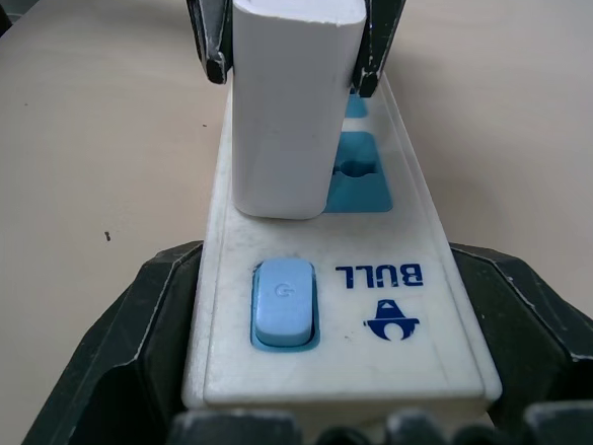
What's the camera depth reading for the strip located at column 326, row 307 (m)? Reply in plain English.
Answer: Around 0.076m.
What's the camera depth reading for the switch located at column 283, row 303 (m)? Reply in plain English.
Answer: Around 0.073m.
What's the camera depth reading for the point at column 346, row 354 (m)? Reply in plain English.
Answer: Around 0.071m.
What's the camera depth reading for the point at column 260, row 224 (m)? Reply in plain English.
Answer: Around 0.088m.
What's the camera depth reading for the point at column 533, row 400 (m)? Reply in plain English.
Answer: Around 0.063m.
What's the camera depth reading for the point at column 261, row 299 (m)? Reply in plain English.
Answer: Around 0.073m.
